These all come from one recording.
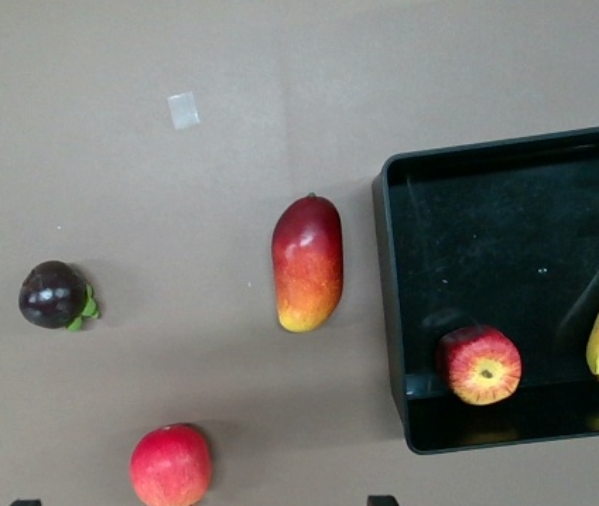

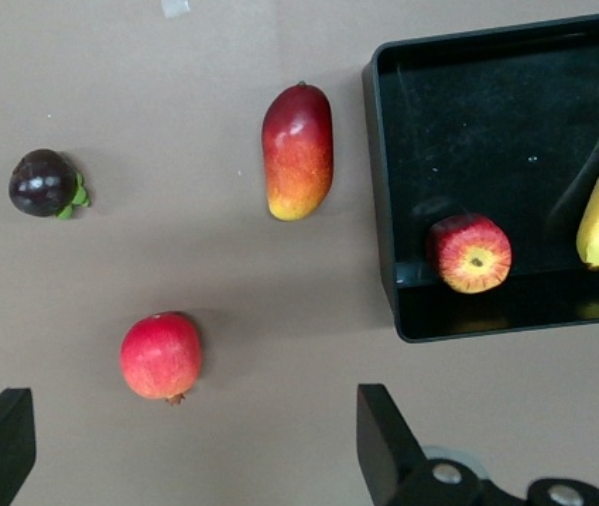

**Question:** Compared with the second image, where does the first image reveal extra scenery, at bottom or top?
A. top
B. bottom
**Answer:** A. top

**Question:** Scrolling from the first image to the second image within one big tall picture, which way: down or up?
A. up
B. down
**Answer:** B. down

